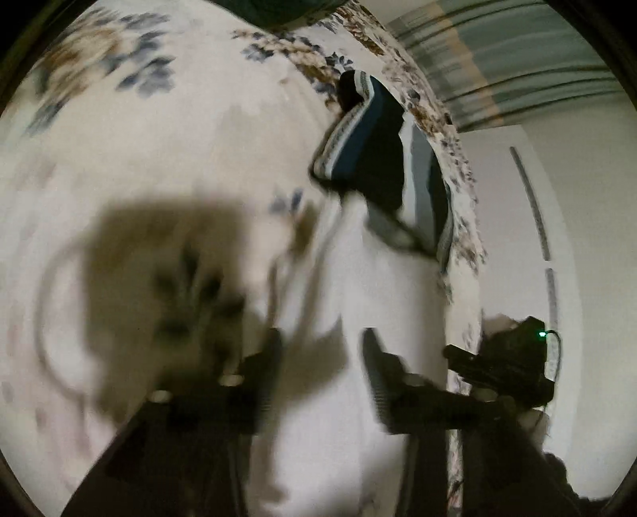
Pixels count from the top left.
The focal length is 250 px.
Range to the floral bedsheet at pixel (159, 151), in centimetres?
About 11.6 cm
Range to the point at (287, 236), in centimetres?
About 18.4 cm
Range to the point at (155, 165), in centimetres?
About 11.4 cm
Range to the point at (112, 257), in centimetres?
About 9.7 cm
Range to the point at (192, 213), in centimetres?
About 13.4 cm
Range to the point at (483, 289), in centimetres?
About 73.0 cm
